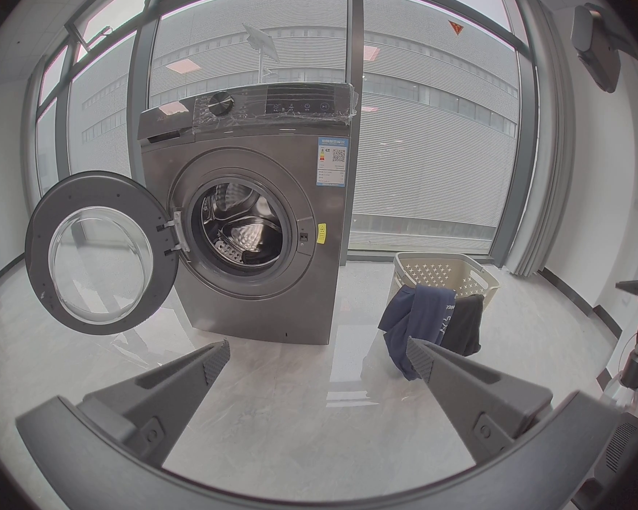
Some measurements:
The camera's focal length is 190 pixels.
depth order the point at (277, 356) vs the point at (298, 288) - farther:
The point at (277, 356).
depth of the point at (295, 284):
55.8 cm.
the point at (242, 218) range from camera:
75.3 cm.
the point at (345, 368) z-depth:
63.0 cm.
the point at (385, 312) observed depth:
59.4 cm.
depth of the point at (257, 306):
60.6 cm.
